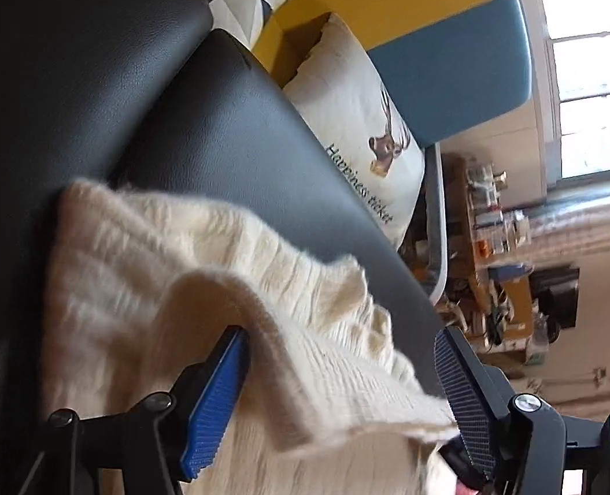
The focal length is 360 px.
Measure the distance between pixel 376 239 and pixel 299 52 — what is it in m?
0.52

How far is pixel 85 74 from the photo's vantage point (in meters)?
0.15

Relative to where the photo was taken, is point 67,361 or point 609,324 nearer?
point 67,361

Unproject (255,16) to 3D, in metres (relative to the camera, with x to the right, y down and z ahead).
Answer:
(-0.083, -0.343, 0.451)

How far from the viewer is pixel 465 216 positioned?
124.5cm

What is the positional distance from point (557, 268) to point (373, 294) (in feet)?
7.53

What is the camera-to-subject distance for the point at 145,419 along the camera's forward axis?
0.07 metres

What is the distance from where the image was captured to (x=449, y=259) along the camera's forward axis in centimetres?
123.1

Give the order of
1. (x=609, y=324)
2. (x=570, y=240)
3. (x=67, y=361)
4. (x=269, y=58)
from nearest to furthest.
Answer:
1. (x=67, y=361)
2. (x=269, y=58)
3. (x=570, y=240)
4. (x=609, y=324)

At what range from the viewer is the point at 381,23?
66.1 cm

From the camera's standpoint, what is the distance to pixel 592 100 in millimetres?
997

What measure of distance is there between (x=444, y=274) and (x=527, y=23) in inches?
34.84

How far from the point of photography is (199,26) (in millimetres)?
224

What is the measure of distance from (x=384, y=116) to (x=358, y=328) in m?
0.54

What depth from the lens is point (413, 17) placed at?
64.3 cm

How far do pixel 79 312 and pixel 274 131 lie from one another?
21.6 centimetres

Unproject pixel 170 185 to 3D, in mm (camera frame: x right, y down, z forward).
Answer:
(-79, -35, 196)

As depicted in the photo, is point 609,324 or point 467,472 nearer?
point 467,472

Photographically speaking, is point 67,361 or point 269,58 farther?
point 269,58

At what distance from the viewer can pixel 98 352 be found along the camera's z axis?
0.381ft

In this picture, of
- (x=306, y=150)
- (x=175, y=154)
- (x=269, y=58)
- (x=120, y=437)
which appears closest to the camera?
(x=120, y=437)

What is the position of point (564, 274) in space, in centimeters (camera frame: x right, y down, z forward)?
(178.5, 20.4, 200.5)

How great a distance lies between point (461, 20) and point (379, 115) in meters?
0.32
